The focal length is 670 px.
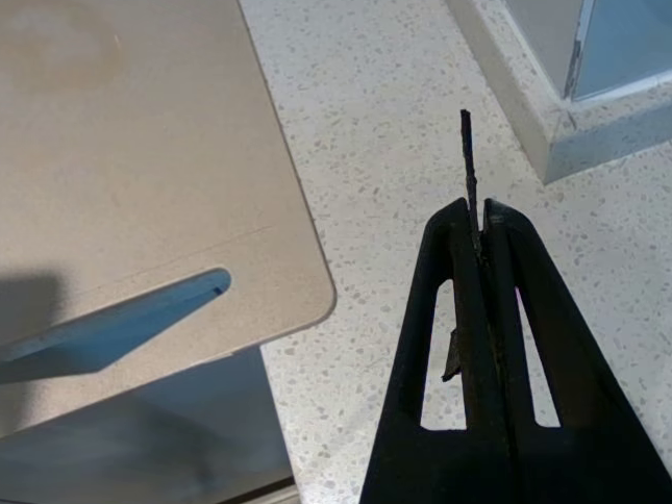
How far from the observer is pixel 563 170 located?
36.1 centimetres

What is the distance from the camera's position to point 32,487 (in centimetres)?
67.1

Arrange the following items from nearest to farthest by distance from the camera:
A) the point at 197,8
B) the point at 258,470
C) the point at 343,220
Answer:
the point at 343,220
the point at 197,8
the point at 258,470

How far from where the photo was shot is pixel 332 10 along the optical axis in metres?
0.445

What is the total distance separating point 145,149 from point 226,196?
0.203 feet

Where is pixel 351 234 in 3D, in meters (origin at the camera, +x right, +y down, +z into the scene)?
(0.009, -0.010, 0.371)

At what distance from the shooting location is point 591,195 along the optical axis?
0.360 m

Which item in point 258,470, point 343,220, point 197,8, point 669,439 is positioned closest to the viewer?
point 669,439

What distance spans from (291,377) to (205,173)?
0.440 ft

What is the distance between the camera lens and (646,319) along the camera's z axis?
1.066 feet

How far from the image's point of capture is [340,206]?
38.0 centimetres

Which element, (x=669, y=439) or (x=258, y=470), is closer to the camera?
(x=669, y=439)

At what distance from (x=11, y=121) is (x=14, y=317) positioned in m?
0.131

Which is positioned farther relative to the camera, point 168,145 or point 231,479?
point 231,479

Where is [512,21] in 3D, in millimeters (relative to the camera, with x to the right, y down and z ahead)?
(98, -128, 362)

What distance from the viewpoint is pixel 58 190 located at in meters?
0.407

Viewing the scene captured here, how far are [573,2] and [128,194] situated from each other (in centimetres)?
26.2

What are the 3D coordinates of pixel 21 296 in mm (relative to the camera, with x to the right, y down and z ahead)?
(-167, 23, 380)

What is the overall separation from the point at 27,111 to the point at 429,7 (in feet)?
0.854

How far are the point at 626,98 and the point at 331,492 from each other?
0.816 feet

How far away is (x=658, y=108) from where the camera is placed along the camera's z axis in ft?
1.115

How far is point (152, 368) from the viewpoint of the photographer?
35.4cm

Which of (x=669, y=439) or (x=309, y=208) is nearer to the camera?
(x=669, y=439)
